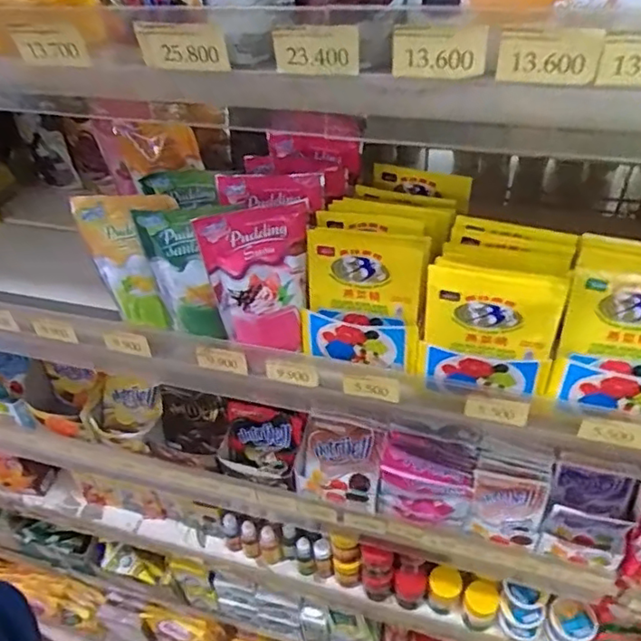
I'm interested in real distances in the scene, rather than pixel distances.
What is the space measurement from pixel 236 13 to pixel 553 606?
808 mm

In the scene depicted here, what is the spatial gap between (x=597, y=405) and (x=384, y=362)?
18.1 centimetres

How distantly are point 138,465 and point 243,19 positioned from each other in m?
0.63

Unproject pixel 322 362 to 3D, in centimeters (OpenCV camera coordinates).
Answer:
(0.2, 3.9, 56.4)

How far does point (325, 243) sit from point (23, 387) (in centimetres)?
65.0

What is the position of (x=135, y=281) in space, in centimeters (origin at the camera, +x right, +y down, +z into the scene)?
(-17.9, -3.8, 58.4)

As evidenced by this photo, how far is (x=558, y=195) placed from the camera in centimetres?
102.0

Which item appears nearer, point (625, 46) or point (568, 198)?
point (625, 46)

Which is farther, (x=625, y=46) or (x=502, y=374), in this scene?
(x=502, y=374)

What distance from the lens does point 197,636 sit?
1307mm

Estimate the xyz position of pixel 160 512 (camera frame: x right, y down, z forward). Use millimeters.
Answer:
(-269, 324, 1016)

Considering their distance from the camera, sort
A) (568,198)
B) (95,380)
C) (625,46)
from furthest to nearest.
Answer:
(568,198), (95,380), (625,46)

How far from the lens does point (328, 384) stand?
22.60 inches

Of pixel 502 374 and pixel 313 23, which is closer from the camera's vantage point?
pixel 313 23

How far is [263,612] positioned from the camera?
1.09 meters

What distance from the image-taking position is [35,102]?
464 millimetres

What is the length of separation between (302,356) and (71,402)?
52.1cm

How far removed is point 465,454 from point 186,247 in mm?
379

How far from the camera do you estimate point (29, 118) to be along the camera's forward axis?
0.87 m

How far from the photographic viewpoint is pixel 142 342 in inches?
24.75

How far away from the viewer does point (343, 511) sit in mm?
736

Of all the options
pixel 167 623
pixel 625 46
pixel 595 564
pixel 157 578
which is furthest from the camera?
pixel 167 623

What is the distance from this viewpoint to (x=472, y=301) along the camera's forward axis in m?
0.47
